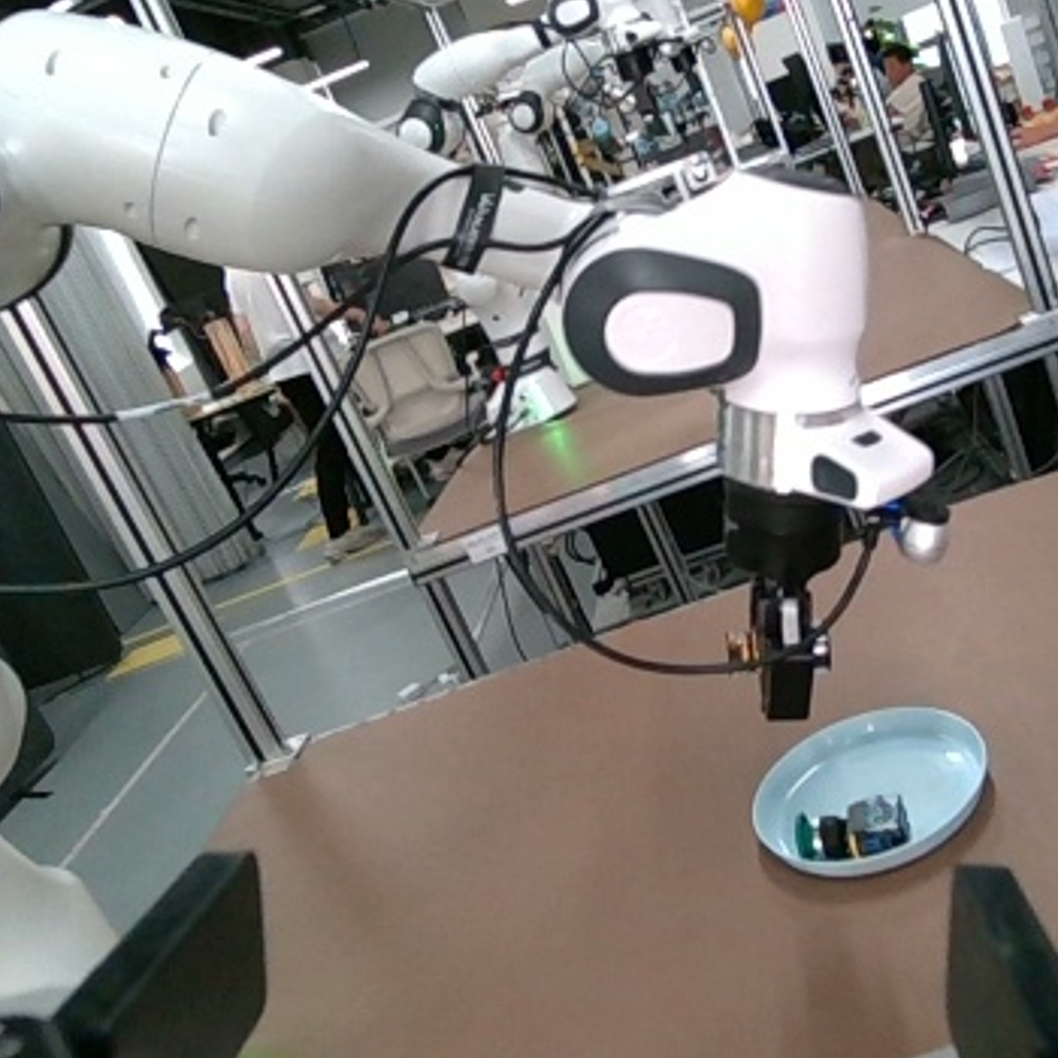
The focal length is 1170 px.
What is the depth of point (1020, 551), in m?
1.190
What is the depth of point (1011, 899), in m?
0.135
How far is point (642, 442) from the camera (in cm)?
218.0
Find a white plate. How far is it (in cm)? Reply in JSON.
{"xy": [923, 757], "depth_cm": 91.1}
